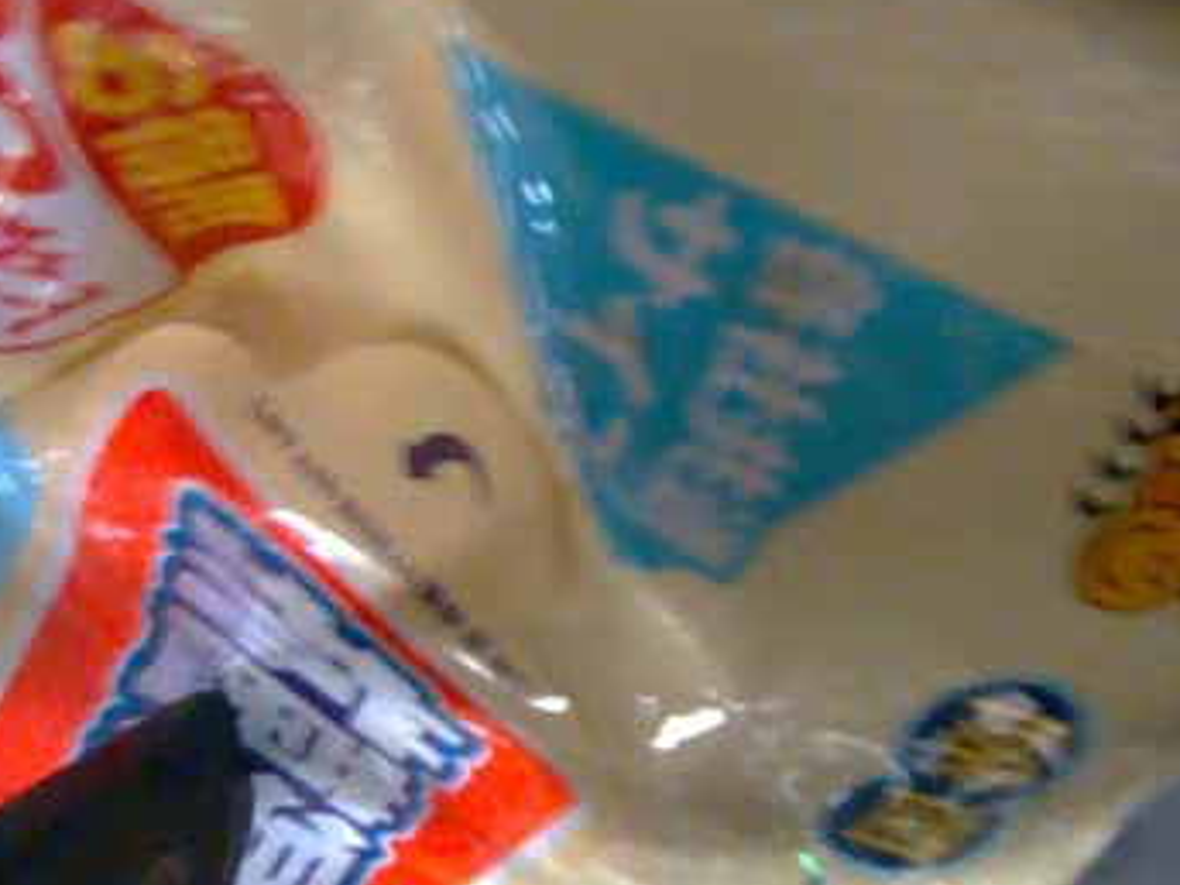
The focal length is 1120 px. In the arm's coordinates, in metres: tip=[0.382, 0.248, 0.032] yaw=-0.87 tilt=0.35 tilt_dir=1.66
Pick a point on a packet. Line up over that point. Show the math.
Packet: pixel (732, 413)
Where the gripper would land: (736, 745)
Error right in the picture: about 0.002 m
Error up in the picture: about 0.032 m
Picture right, in the arm's axes = (cos(yaw), sin(yaw)) = (cos(-0.87), sin(-0.87)) = (0.645, -0.764)
Picture up, in the arm's axes = (-sin(yaw), cos(yaw)) = (0.764, 0.645)
Move = error right * picture right + error up * picture up = 0.002 * (0.645, -0.764) + 0.032 * (0.764, 0.645) = (0.026, 0.019) m
Goal = tip + move = (0.382, 0.248) + (0.026, 0.019) = (0.408, 0.267) m
Distance to move = sqrt(0.026^2 + 0.019^2) = 0.032 m
Already lined up (within 0.02 m)? 0.032 >= 0.02, so no
